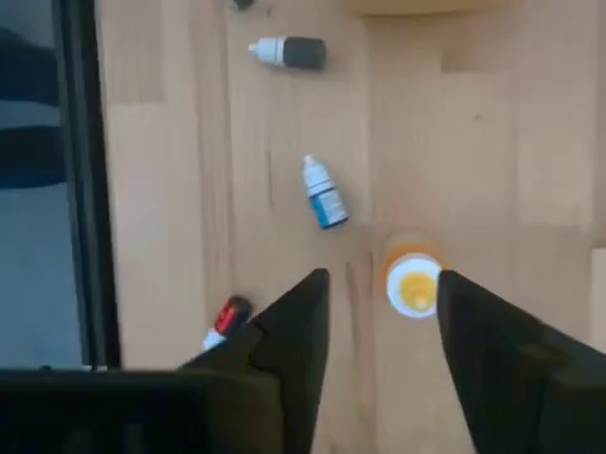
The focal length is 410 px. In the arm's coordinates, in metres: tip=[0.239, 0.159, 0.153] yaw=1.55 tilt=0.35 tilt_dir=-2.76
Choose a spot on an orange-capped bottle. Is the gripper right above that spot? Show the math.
Orange-capped bottle: at (413, 286)
Where the gripper would land: (395, 261)
Error right in the picture ≈ 0.008 m
Error up in the picture ≈ -0.009 m
Picture right, in the arm's axes = (cos(yaw), sin(yaw)) = (cos(1.55), sin(1.55)) = (0.021, 1.000)
Picture up, in the arm's axes = (-sin(yaw), cos(yaw)) = (-1.000, 0.021)
Move = error right * picture right + error up * picture up = 0.008 * (0.021, 1.000) + (-0.009) * (-1.000, 0.021) = (0.009, 0.008) m
New position = tip + move = (0.239, 0.159) + (0.009, 0.008) = (0.248, 0.167) m
Distance to move = sqrt(0.009^2 + 0.008^2) = 0.012 m
Lined up (within 0.02 m)? 0.012 < 0.02, so yes
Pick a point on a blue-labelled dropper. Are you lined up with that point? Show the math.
Blue-labelled dropper: at (322, 199)
Where the gripper would land: (395, 261)
Error right in the picture ≈ -0.048 m
Error up in the picture ≈ 0.029 m
Picture right, in the arm's axes = (cos(yaw), sin(yaw)) = (cos(1.55), sin(1.55)) = (0.021, 1.000)
Picture up, in the arm's axes = (-sin(yaw), cos(yaw)) = (-1.000, 0.021)
Move = error right * picture right + error up * picture up = -0.048 * (0.021, 1.000) + 0.029 * (-1.000, 0.021) = (-0.030, -0.047) m
New position = tip + move = (0.239, 0.159) + (-0.030, -0.047) = (0.209, 0.112) m
Distance to move = sqrt((-0.030)^2 + (-0.047)^2) = 0.056 m
Lined up (within 0.02 m)? 0.056 >= 0.02, so no
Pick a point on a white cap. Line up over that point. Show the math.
White cap: at (268, 51)
Where the gripper would land: (395, 261)
Error right in the picture ≈ -0.083 m
Error up in the picture ≈ 0.122 m
Picture right, in the arm's axes = (cos(yaw), sin(yaw)) = (cos(1.55), sin(1.55)) = (0.021, 1.000)
Picture up, in the arm's axes = (-sin(yaw), cos(yaw)) = (-1.000, 0.021)
Move = error right * picture right + error up * picture up = -0.083 * (0.021, 1.000) + 0.122 * (-1.000, 0.021) = (-0.124, -0.080) m
New position = tip + move = (0.239, 0.159) + (-0.124, -0.080) = (0.115, 0.079) m
Distance to move = sqrt((-0.124)^2 + (-0.080)^2) = 0.148 m
Already lined up (within 0.02 m)? 0.148 >= 0.02, so no
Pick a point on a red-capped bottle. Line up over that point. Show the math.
Red-capped bottle: at (225, 319)
Where the gripper would land: (395, 261)
Error right in the picture ≈ -0.114 m
Error up in the picture ≈ -0.050 m
Picture right, in the arm's axes = (cos(yaw), sin(yaw)) = (cos(1.55), sin(1.55)) = (0.021, 1.000)
Picture up, in the arm's axes = (-sin(yaw), cos(yaw)) = (-1.000, 0.021)
Move = error right * picture right + error up * picture up = -0.114 * (0.021, 1.000) + (-0.050) * (-1.000, 0.021) = (0.048, -0.115) m
New position = tip + move = (0.239, 0.159) + (0.048, -0.115) = (0.287, 0.044) m
Distance to move = sqrt(0.048^2 + (-0.115)^2) = 0.125 m
Already lined up (within 0.02 m)? 0.125 >= 0.02, so no
